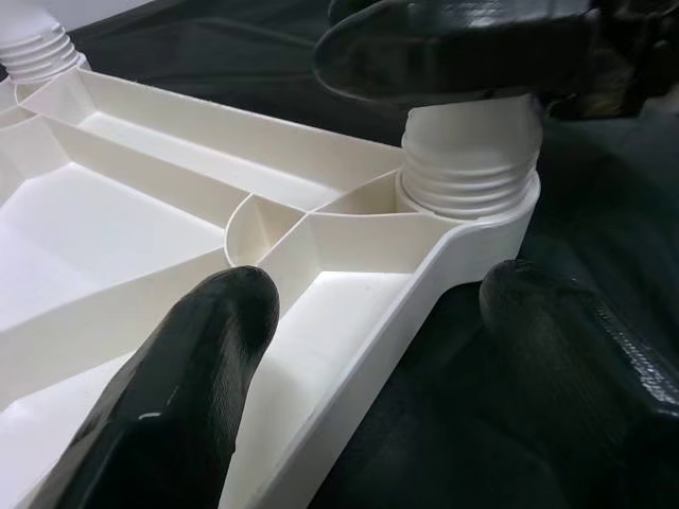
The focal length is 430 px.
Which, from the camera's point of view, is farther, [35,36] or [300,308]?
[35,36]

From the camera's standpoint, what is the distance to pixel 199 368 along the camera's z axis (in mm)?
62

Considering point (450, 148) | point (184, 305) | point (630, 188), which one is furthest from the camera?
point (630, 188)

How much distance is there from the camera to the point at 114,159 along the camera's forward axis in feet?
0.77

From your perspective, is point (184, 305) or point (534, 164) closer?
point (184, 305)

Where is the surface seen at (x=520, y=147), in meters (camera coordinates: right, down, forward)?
(0.052, -0.030, 0.125)

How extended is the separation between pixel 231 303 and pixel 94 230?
180mm

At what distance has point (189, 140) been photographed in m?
0.26

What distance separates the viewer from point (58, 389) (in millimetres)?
151

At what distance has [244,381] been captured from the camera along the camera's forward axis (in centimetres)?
8.3

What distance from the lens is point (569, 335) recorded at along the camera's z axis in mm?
69

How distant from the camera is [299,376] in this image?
0.14 meters

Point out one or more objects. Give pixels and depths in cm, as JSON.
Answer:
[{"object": "threaded socket", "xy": [469, 164], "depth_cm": 12.7}]

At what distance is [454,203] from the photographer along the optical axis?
0.14 meters

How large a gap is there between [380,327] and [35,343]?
0.11 m

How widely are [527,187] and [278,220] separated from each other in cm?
9.1

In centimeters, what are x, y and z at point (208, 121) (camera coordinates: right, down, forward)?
(-7.5, -7.3, 24.1)

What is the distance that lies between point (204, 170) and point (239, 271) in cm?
16.7
